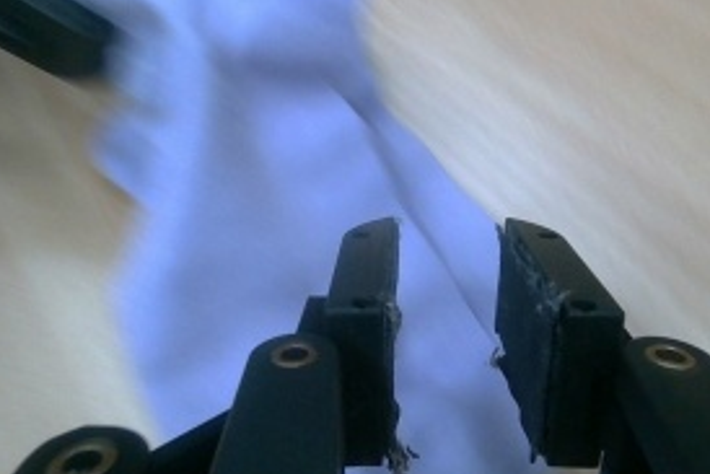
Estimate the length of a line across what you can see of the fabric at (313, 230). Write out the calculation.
Actual span ≈ 11.3 cm
Opposite edges: (123, 273), (467, 197)
Span in the image = sqrt((467 - 123)^2 + (273 - 197)^2) = 352 px
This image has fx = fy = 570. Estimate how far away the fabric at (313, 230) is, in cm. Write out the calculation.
Depth = focal length * actual span / span in the image = 570 * 11.3 / 352 = 18.3 cm
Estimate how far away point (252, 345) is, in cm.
16.6
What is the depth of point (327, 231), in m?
0.177
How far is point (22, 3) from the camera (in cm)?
13.3
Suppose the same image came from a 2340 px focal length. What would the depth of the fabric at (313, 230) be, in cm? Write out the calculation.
Depth = focal length * actual span / span in the image = 2340 * 11.3 / 352 = 75.1 cm
